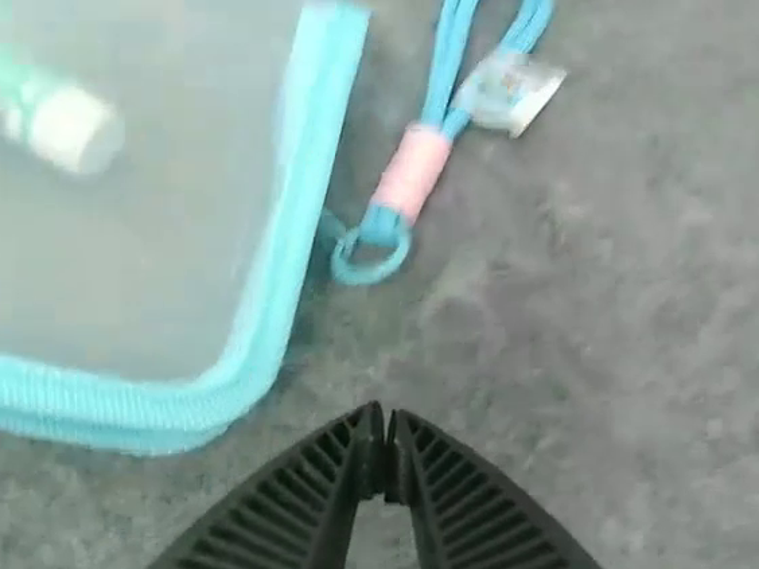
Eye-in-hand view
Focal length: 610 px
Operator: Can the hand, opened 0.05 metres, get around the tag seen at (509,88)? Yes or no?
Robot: yes
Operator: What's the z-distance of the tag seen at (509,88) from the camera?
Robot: ~203 millimetres
